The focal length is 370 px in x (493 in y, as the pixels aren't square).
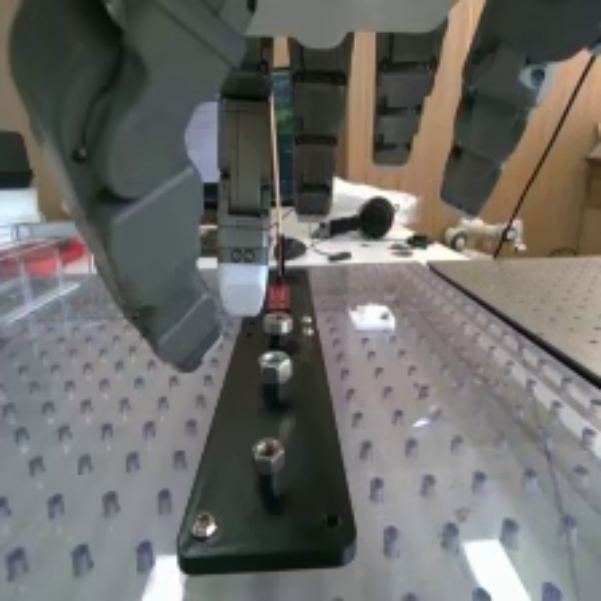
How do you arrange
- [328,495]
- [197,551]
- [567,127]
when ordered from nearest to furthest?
1. [197,551]
2. [328,495]
3. [567,127]

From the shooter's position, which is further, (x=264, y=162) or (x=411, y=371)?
(x=411, y=371)

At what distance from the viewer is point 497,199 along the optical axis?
2.90 metres

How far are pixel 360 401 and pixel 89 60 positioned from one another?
0.20 m

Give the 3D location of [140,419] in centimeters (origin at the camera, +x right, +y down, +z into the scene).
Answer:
(-10.0, 5.5, 22.3)

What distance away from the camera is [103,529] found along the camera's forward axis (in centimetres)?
15.5

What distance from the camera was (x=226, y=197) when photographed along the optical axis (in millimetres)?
146

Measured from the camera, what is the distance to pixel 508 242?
2.73 meters

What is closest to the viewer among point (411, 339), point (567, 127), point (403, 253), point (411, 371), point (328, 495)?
point (328, 495)

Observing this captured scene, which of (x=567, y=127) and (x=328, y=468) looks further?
(x=567, y=127)

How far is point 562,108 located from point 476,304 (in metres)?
3.25

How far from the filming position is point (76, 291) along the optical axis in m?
0.47

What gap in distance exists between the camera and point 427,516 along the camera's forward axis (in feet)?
0.52

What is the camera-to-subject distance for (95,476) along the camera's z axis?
0.18 meters

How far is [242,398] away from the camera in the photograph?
22.5 centimetres

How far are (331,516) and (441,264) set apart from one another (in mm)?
473

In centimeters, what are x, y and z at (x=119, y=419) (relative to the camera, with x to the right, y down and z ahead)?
(-11.3, 5.6, 22.4)

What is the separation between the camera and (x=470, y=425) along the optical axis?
0.21 m

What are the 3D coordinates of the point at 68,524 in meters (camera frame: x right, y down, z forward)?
(-0.102, 0.074, 0.158)

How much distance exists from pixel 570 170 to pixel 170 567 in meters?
3.65

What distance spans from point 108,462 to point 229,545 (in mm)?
91

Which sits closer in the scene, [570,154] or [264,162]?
[264,162]

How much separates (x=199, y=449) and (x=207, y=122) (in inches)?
43.68
